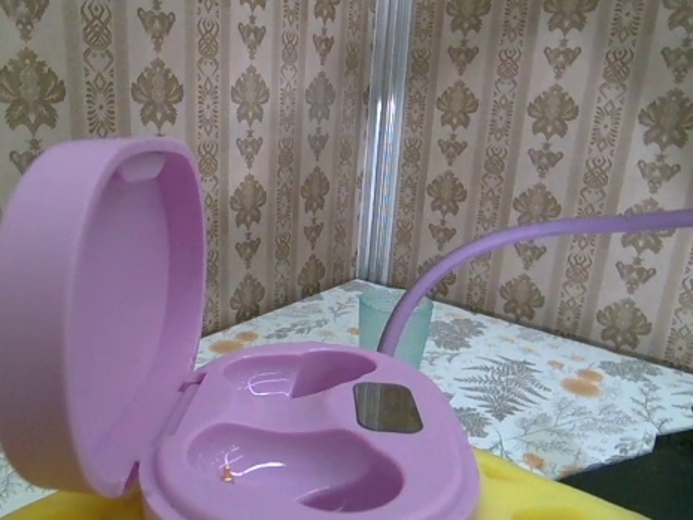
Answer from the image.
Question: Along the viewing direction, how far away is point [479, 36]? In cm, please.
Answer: 85.5 cm.

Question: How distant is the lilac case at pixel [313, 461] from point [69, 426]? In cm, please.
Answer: 3.1 cm.

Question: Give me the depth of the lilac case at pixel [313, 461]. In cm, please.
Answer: 7.0 cm.

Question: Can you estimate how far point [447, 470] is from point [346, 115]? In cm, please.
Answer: 86.9 cm.

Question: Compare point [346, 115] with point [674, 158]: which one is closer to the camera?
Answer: Point [674, 158].

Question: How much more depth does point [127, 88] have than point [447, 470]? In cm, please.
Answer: 51.9 cm.

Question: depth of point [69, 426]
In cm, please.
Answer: 4.9 cm.

